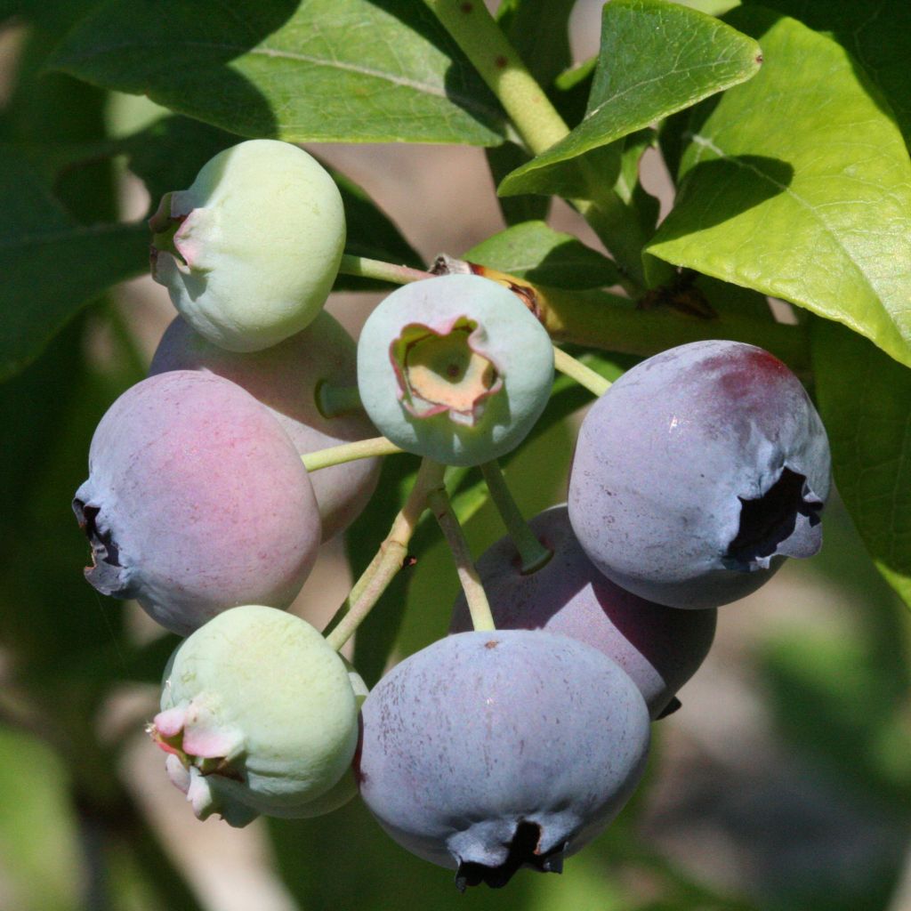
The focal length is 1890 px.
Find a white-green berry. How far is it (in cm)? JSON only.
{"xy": [257, 716], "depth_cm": 9.8}
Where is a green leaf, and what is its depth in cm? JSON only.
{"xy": [544, 258], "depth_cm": 12.9}
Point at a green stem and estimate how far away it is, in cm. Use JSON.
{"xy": [385, 557], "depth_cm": 10.9}
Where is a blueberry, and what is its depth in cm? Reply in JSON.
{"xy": [500, 750], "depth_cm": 9.8}
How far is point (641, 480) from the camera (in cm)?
9.9
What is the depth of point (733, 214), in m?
0.111
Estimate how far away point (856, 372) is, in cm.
11.5
